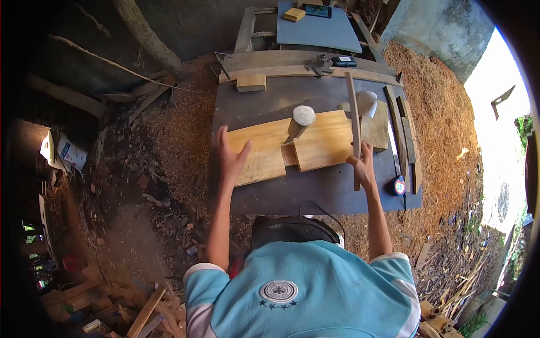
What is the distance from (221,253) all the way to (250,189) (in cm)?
23.0

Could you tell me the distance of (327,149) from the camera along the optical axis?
1.578ft

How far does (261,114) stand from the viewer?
554 millimetres

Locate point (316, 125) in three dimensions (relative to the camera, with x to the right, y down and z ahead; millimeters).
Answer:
(129, -146, 488)

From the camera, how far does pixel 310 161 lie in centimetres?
47.8

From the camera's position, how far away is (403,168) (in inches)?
19.69

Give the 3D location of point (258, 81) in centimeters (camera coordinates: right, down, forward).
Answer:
(-5.2, -31.7, 53.2)

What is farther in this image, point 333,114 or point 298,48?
point 298,48

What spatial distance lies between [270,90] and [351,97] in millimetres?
308

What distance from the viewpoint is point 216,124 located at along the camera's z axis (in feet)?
1.82

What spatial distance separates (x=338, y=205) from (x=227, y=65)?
679 millimetres

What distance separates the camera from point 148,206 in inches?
50.57

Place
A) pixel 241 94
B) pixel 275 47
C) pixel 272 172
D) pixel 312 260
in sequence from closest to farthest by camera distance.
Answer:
1. pixel 312 260
2. pixel 272 172
3. pixel 241 94
4. pixel 275 47

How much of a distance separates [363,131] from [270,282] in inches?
19.70

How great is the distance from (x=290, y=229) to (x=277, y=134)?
0.26 metres

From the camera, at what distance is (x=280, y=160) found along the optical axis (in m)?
0.48

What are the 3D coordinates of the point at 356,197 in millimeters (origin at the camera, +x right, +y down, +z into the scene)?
(269, 75, 513)

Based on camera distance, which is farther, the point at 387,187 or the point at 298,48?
the point at 298,48

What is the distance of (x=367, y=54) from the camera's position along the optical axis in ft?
2.09

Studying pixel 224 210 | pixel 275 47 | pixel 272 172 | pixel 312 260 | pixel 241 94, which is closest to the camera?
pixel 312 260

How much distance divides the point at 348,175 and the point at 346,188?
0.145 ft

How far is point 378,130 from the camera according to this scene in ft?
1.60

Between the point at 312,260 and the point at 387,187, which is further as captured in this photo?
the point at 387,187
